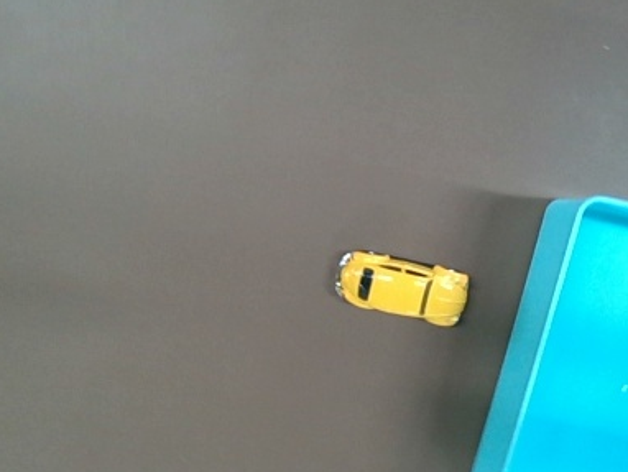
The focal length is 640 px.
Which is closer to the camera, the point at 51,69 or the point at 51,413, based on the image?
the point at 51,69

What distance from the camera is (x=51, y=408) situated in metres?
0.570

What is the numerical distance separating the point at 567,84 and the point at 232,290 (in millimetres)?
325

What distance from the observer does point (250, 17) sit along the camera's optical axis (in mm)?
517

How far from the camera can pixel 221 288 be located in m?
0.548

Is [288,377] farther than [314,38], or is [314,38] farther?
[288,377]

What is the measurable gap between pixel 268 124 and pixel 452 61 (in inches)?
6.17

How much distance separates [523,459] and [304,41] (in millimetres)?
408

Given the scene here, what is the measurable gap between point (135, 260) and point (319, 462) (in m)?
0.241

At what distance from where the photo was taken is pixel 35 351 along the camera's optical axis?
22.21 inches

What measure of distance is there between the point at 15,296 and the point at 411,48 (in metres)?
0.393

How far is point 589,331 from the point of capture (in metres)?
0.534

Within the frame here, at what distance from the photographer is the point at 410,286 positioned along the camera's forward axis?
507 millimetres

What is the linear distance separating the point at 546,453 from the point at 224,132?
39.7 centimetres

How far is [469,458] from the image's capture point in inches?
21.90

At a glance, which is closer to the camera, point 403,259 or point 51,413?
point 403,259

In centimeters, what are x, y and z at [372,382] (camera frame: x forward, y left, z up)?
(55.2, -5.2, -12.9)

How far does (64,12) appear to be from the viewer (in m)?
0.525

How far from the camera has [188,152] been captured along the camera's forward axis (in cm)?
53.4

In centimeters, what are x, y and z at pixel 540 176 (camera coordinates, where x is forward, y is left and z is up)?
(52.1, -18.8, 4.9)

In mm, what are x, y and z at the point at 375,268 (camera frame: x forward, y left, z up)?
(511, -50, -27)
